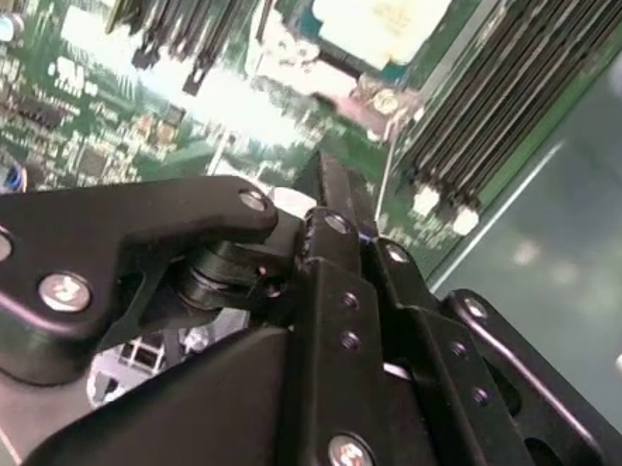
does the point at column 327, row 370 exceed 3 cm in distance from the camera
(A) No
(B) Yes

B

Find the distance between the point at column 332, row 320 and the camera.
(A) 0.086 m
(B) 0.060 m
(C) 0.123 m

A

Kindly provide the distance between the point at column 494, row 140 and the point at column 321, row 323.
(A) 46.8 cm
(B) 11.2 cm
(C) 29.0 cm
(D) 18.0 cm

D

